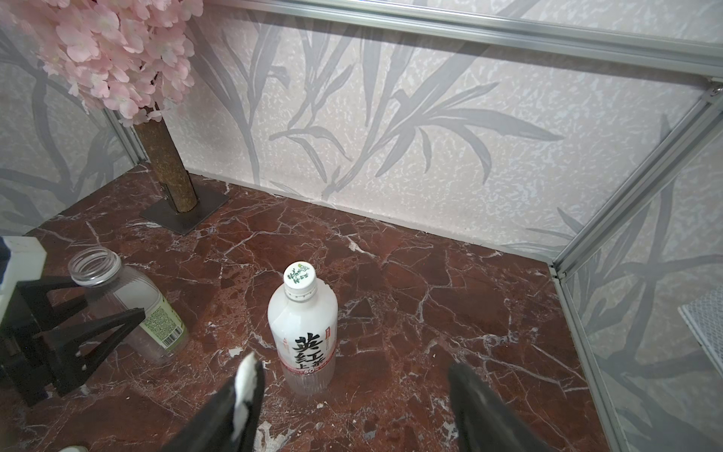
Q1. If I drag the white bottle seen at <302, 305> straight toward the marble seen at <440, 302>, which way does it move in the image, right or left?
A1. Right

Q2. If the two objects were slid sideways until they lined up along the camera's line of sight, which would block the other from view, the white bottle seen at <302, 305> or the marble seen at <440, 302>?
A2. The white bottle

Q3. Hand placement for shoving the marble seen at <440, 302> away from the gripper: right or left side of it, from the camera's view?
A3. Left

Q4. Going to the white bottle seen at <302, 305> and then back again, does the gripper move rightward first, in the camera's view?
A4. No

